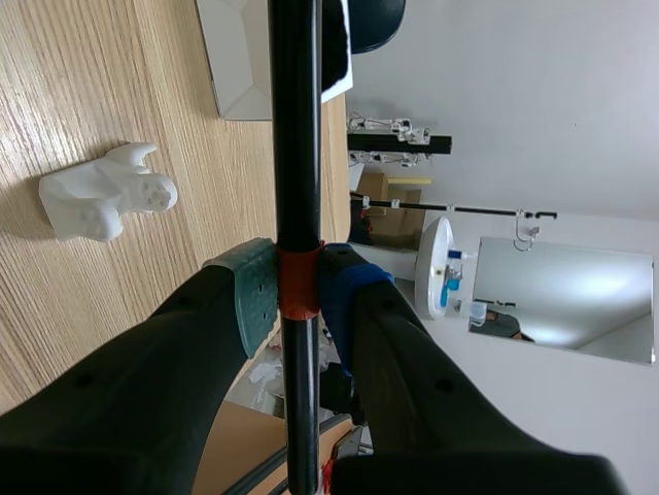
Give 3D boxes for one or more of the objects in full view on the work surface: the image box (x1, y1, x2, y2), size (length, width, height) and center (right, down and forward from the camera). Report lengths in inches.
white plastic part: [39, 143, 177, 242]; [3.0, 1.3, 2.4]; [-5.3, -1.4, 9.9] in

